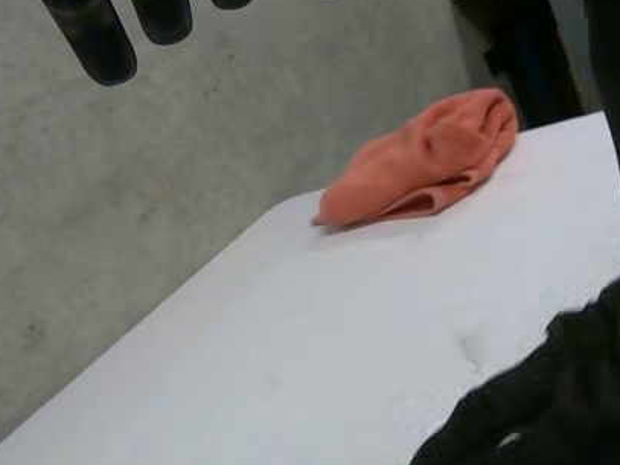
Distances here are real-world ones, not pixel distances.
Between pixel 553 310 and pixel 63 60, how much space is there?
66.5cm

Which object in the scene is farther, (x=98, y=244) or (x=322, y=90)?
(x=322, y=90)

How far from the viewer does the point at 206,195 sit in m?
0.906

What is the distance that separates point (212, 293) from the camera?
74.5cm

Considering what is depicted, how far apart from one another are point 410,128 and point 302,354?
0.993 feet

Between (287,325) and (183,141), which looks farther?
(183,141)

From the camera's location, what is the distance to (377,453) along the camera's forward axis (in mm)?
347

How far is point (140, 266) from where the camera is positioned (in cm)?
80.8

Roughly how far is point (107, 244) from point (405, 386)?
510 millimetres

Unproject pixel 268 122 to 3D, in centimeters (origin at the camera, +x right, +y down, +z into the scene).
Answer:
(-7.0, -18.9, 103.0)

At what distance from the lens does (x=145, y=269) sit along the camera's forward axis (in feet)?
2.667

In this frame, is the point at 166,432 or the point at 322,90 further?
the point at 322,90

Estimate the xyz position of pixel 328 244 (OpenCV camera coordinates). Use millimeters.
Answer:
(22, 14, 696)

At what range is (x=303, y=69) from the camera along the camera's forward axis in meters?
1.121

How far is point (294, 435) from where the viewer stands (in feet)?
1.310

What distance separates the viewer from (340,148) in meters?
1.167

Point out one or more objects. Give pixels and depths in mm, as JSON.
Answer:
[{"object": "orange cloth", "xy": [421, 160], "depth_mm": 622}]

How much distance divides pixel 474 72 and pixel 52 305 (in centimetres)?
137.6
